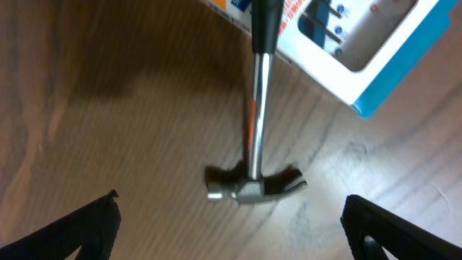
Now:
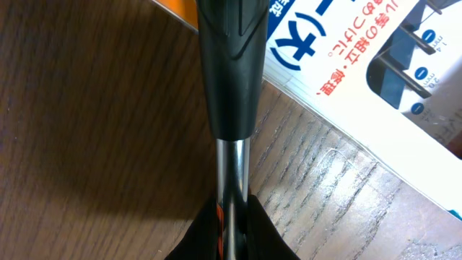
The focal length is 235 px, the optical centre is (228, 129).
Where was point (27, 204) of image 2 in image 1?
[107, 117]
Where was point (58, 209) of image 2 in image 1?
[125, 121]
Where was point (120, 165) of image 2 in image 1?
[165, 90]
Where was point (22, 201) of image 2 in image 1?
[104, 115]
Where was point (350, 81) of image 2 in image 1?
[291, 28]
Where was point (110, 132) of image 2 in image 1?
[161, 69]
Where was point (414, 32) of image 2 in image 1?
[330, 6]
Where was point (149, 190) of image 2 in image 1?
[182, 107]
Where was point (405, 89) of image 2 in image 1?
[327, 38]
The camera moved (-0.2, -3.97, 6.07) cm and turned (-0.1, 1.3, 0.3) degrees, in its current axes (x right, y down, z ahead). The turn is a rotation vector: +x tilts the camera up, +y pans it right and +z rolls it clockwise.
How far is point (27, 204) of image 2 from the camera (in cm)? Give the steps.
Match in image 1: (107, 117)
Lens distortion: small
Without the rotation = (107, 117) rotated by (0.1, -1.3, -0.3) degrees = (100, 117)
Parallax in y = 117 - 204 = -87 px
Pixels from centre = 117 - 129 = -12 px
Depth = (focal length * move down - pixels from centre * move ahead) / parallax = (235 * (-3.97) - (-12) * 6.07) / (-87) = (-932.95 - (-72.84)) / (-87) = -860.11 / (-87) = 9.9 cm
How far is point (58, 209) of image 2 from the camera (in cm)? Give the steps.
Match in image 1: (125, 121)
Lens distortion: small
Without the rotation = (125, 121) rotated by (0.1, -1.3, -0.3) degrees = (119, 121)
Parallax in y = 121 - 209 = -88 px
Pixels from centre = 121 - 129 = -8 px
Depth = (focal length * move down - pixels from centre * move ahead) / parallax = (235 * (-3.97) - (-8) * 6.07) / (-88) = (-932.95 - (-48.56)) / (-88) = -884.39 / (-88) = 10.0 cm
